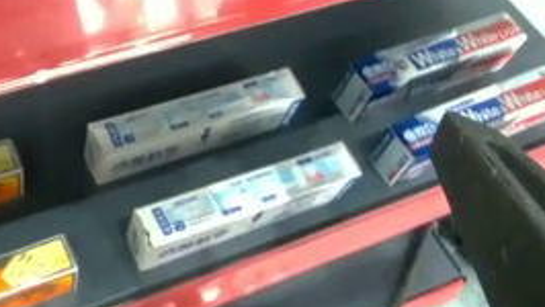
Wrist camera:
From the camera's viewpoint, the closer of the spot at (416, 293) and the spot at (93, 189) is the spot at (93, 189).
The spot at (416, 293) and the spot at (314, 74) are 50.1 cm apart.
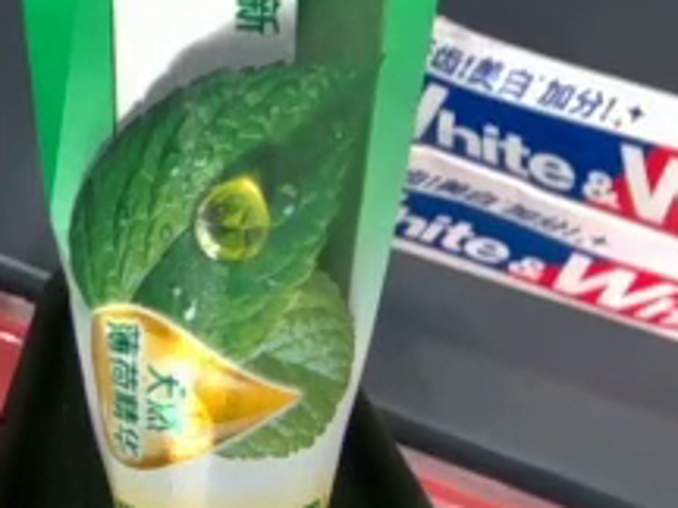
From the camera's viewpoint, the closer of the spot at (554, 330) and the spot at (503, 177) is the spot at (503, 177).
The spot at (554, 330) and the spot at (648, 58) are 8.5 cm apart.
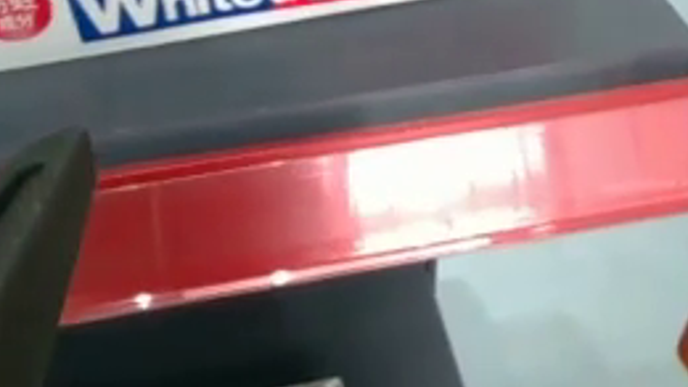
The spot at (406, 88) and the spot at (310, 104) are 2.8 cm apart.
